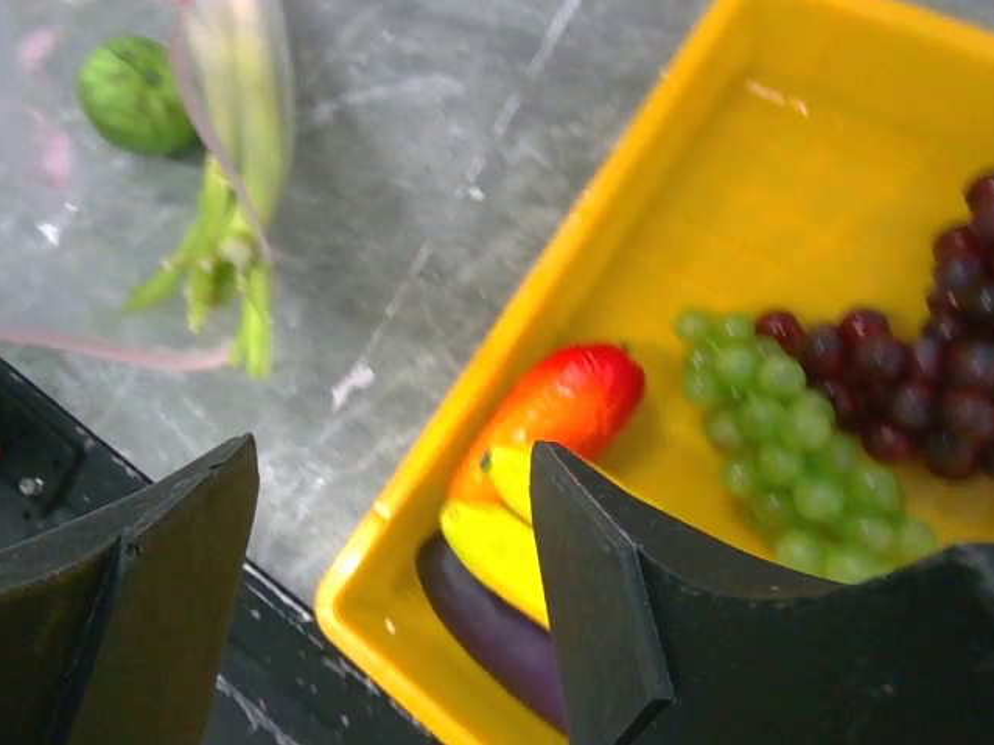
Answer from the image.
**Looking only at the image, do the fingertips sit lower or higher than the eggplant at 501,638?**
higher

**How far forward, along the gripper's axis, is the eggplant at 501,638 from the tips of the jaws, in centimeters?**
2.2 centimeters

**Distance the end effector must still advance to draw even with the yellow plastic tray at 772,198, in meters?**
0.205 meters

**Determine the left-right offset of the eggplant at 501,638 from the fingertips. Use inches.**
right 1.7 inches

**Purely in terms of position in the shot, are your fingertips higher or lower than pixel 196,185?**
lower

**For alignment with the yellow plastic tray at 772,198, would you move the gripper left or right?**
right

